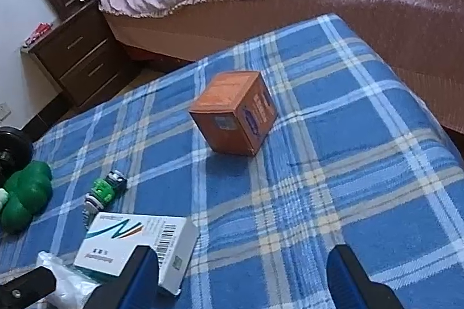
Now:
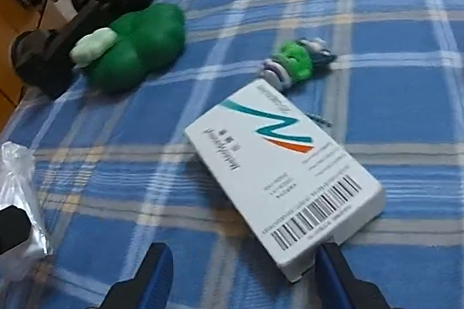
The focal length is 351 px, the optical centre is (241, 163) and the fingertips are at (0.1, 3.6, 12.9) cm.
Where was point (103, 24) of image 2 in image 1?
[0, 184]
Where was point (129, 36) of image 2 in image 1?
[16, 192]
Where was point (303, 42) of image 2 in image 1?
[109, 175]
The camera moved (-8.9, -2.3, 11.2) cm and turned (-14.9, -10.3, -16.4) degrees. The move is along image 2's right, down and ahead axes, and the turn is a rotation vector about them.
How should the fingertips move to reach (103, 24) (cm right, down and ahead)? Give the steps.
Same point in image 1: (0, 184)
Lens distortion: too large to triangulate
Estimated depth: about 28.8 cm
Right of the camera: about -12.7 cm
Down from the camera: about -12.9 cm
Offset = (right, down, depth) - fingertips = (-12.7, -12.9, 28.8) - (0.1, 3.6, 12.9) = (-12.8, -16.5, 15.9) cm
Between the fingers? no
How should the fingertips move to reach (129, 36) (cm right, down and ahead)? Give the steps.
Same point in image 1: (16, 192)
Lens distortion: too large to triangulate
Estimated depth: about 24.4 cm
Right of the camera: about -8.5 cm
Down from the camera: about -9.6 cm
Offset = (right, down, depth) - fingertips = (-8.5, -9.6, 24.4) - (0.1, 3.6, 12.9) = (-8.6, -13.2, 11.5) cm
Between the fingers? no
